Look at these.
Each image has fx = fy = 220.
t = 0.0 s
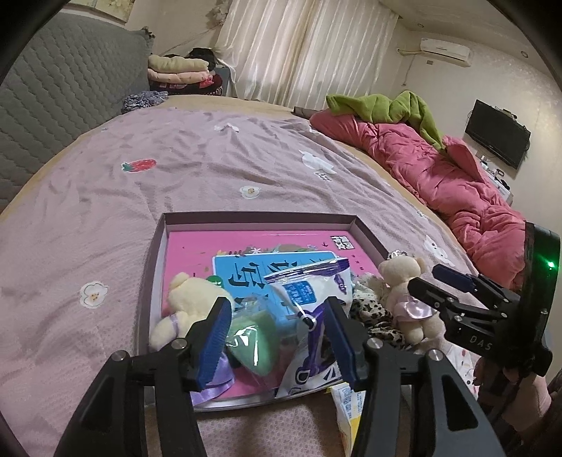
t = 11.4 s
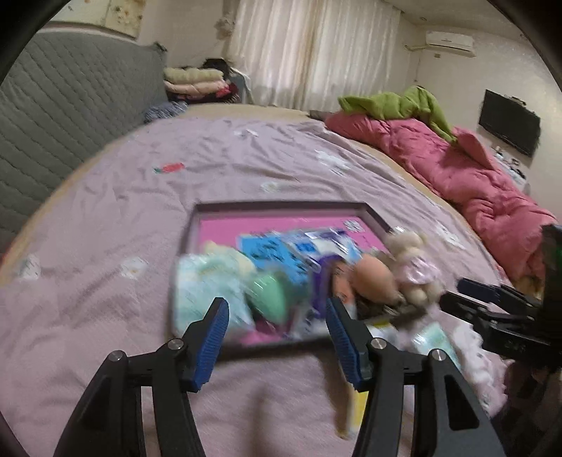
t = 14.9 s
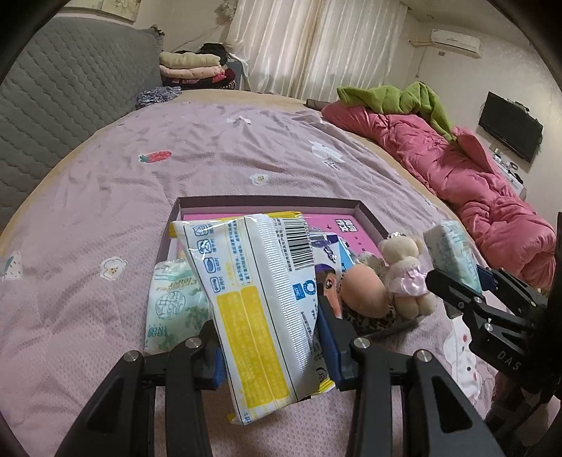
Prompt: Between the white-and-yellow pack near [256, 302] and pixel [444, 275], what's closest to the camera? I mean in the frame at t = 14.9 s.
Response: The white-and-yellow pack near [256, 302].

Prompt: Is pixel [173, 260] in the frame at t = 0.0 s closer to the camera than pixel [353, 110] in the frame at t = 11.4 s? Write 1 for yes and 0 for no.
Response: 1

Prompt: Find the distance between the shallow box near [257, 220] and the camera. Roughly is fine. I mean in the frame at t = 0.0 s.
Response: ~300 mm.

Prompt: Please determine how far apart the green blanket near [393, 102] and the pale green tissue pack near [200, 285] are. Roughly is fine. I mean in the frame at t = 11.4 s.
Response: ~1189 mm.

